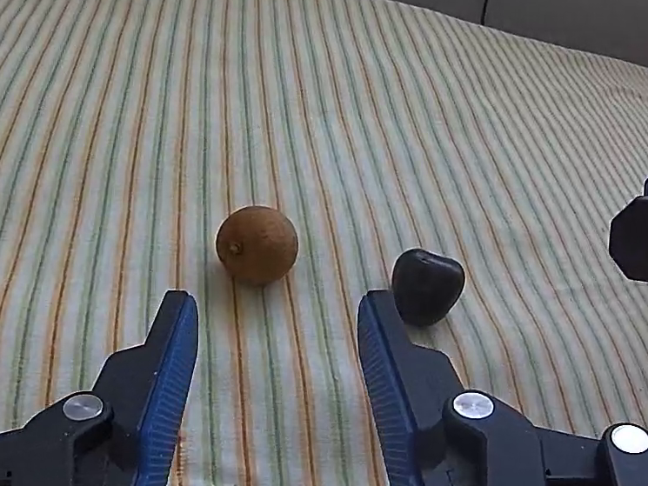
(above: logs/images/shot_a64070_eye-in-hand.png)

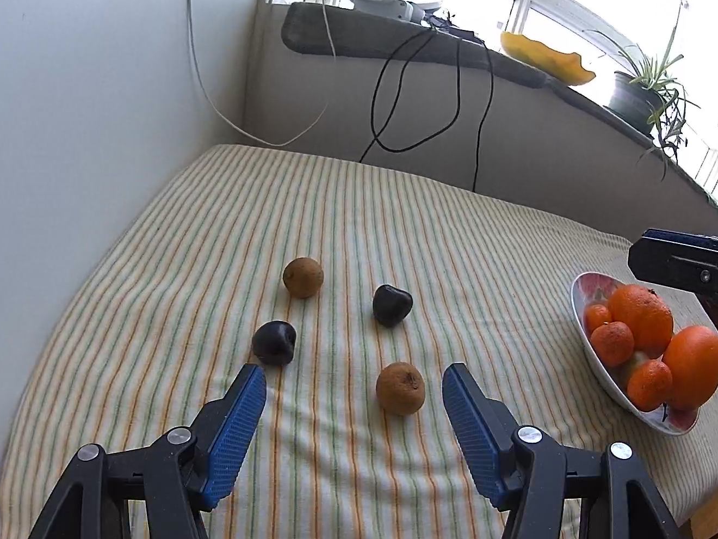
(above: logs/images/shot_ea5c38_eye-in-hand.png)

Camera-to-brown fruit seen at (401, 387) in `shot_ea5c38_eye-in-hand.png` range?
About 15 cm.
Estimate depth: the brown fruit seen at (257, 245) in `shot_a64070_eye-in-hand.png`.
It's roughly 16 cm from the lens.
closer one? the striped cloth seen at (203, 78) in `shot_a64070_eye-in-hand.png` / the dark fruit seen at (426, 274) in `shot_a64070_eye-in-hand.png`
It looks like the dark fruit is nearer.
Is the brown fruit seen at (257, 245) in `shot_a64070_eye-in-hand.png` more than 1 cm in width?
Yep
